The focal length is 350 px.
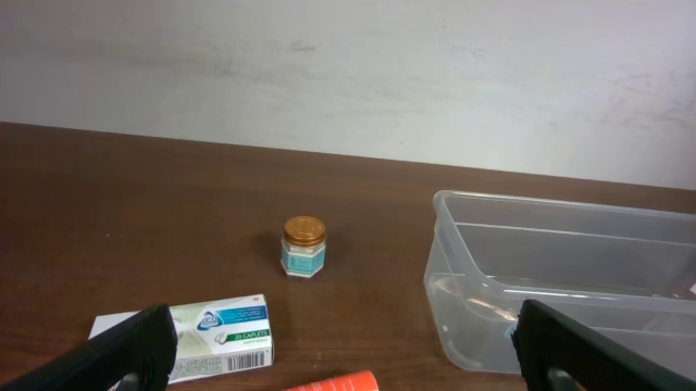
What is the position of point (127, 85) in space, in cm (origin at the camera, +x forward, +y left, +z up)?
(56.4, 35.7, 18.0)

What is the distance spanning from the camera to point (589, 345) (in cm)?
6.8

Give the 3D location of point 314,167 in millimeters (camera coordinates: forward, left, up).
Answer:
(578, 56, 47)

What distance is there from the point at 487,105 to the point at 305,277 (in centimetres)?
44.7

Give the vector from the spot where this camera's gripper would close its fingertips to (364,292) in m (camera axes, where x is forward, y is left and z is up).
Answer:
(0.253, -0.016, -0.061)

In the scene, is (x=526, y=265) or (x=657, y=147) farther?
(x=657, y=147)

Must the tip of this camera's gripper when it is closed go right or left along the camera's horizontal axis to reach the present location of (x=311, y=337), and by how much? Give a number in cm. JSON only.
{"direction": "left", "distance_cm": 3.1}

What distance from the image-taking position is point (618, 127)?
25.06 inches

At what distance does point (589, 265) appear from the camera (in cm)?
37.6

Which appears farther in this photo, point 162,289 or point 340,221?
point 340,221

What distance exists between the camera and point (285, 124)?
1.995 feet

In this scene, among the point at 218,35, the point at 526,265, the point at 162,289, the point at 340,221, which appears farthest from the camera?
the point at 218,35

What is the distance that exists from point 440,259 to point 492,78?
1.299ft

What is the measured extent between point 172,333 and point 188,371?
0.600ft

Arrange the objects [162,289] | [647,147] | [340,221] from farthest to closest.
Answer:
[647,147] → [340,221] → [162,289]

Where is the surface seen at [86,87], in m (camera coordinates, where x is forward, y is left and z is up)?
(0.563, 0.424, 0.176)

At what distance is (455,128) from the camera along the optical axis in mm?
626

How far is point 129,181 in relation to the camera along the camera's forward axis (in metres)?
0.472

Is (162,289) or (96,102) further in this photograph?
(96,102)

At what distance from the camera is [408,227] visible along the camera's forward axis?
459mm

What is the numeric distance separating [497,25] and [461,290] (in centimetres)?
46.6

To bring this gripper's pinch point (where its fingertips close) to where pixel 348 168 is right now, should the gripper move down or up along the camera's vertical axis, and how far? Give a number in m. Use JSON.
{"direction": "up", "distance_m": 0.080}

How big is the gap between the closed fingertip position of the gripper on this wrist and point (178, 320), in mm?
215

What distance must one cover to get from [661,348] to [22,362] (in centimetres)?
47.0

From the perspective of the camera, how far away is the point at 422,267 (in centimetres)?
39.3

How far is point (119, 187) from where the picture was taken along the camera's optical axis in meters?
0.458

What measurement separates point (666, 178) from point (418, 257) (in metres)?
0.627
